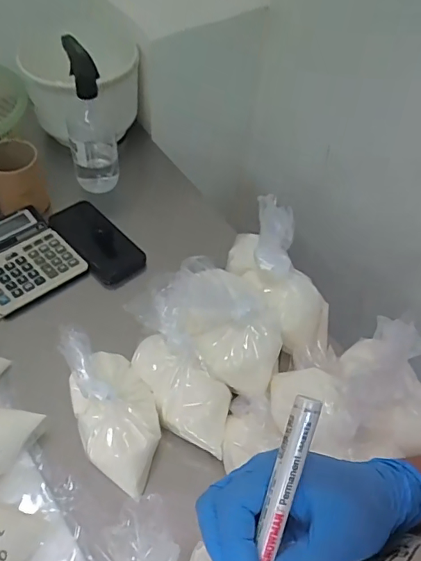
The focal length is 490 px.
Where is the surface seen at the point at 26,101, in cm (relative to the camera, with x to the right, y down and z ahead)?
(-33.5, -30.8, 96.3)

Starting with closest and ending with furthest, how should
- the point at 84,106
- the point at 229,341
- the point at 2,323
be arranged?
the point at 229,341 < the point at 2,323 < the point at 84,106

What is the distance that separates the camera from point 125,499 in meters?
0.506

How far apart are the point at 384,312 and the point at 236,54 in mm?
494

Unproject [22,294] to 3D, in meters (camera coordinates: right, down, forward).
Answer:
(-0.273, 0.025, 0.707)

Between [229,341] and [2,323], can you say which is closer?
[229,341]

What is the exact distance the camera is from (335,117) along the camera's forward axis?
2.963ft

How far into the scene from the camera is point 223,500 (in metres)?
0.264

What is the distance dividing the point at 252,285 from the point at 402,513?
375 millimetres

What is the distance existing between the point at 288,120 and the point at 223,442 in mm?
641

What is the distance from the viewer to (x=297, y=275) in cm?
62.7

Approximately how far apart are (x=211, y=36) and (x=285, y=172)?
312 mm

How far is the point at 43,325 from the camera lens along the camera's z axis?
68.2 centimetres

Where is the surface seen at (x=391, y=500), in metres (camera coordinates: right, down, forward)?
(0.114, 0.138, 0.288)

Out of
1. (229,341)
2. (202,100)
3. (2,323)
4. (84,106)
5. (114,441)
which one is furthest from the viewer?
(202,100)

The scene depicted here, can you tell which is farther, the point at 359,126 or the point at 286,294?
the point at 359,126

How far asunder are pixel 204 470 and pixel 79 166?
0.545 m

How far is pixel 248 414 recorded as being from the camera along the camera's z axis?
529 mm

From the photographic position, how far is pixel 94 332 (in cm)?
70.7

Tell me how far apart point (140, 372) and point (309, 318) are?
0.226 meters

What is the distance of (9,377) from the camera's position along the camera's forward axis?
2.001 ft

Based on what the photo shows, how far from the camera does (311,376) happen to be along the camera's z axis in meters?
0.525

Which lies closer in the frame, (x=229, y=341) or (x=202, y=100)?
(x=229, y=341)
